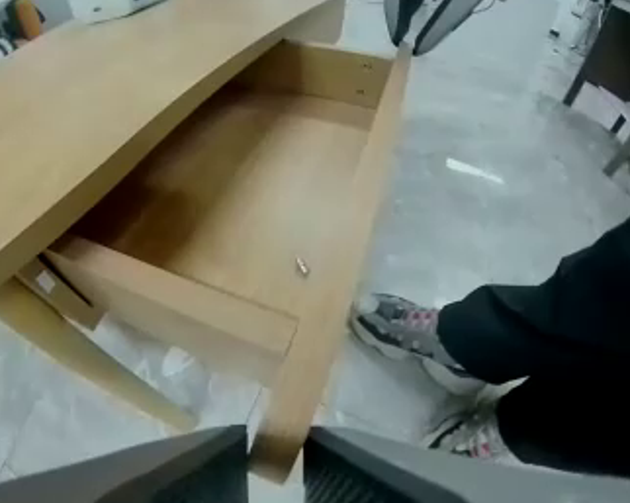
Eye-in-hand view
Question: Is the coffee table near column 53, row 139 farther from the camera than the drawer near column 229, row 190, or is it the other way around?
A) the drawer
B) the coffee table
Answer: A) the drawer

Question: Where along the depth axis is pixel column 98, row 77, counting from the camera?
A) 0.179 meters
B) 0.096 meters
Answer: A) 0.179 meters

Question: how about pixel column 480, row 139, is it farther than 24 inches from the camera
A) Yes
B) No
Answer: A) Yes

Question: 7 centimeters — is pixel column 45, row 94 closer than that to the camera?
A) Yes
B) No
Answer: B) No

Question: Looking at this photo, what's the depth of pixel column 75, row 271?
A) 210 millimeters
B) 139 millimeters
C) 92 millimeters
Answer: B) 139 millimeters

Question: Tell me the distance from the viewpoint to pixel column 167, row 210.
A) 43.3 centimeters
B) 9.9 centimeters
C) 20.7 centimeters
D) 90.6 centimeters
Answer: C) 20.7 centimeters

